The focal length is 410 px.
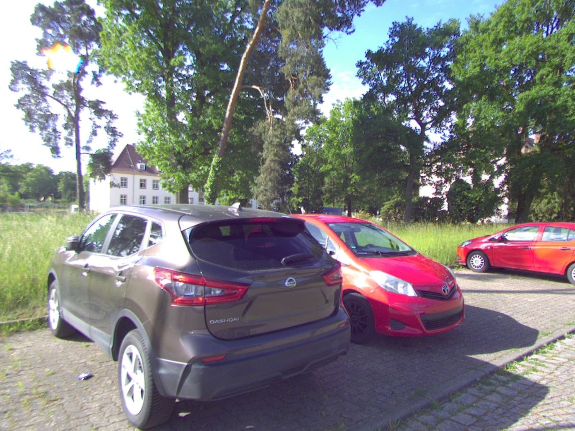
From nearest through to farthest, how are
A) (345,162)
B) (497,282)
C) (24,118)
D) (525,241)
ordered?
(497,282) < (525,241) < (24,118) < (345,162)

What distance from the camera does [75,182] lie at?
1582 inches

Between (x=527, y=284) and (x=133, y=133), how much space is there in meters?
30.0

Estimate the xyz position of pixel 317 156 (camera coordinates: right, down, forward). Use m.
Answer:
(4.54, -8.52, 61.15)

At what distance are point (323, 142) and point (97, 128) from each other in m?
30.2

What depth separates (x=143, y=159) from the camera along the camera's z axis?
3143 centimetres

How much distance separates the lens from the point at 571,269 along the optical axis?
9824mm

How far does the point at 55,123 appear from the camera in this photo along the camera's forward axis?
136 feet

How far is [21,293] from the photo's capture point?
19.4 ft

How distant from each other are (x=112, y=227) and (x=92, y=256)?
0.35 m

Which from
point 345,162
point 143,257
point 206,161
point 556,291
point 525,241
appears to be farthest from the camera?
point 345,162

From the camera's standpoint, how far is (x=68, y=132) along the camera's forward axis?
42.7 meters

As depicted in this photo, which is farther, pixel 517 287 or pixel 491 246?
pixel 491 246

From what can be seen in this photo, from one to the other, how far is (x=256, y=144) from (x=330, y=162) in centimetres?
3045

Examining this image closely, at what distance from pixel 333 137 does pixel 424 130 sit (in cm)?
2179

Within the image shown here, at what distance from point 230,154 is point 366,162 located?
11.7 meters

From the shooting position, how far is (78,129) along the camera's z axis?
143 ft

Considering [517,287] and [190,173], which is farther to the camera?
[190,173]

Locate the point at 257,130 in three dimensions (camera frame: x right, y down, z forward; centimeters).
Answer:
(-199, -545, 2719)

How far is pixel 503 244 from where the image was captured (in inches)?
430

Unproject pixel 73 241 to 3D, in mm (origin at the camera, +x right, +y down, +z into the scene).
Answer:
(-2258, 263, 4383)

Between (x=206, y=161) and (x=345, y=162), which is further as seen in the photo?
(x=345, y=162)

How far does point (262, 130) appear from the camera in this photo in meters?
26.7
